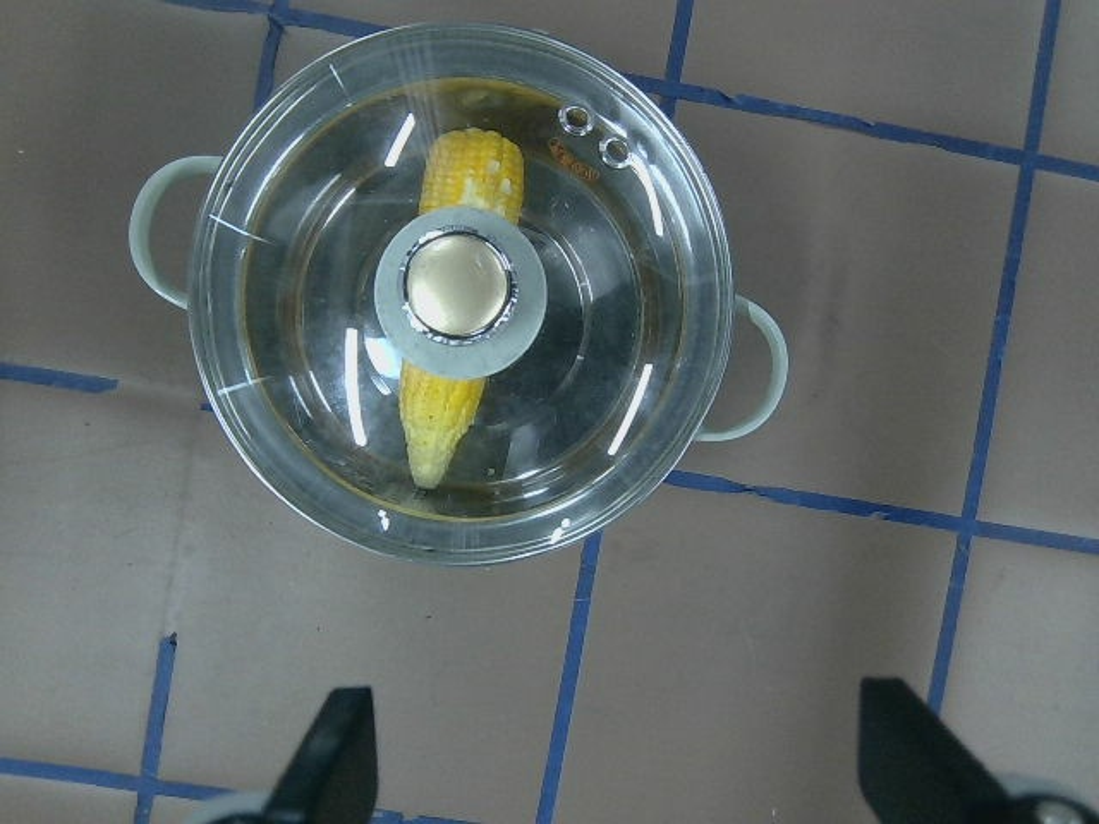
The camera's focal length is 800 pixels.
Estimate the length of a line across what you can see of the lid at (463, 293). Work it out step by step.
Real size ≈ 24.1 cm
Edge pixels: (191, 301), (730, 286)
Size in the image = √((730 − 191)² + (301 − 286)²) = 539 px
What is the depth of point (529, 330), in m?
0.319
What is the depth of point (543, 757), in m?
0.498
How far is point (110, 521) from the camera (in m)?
0.480
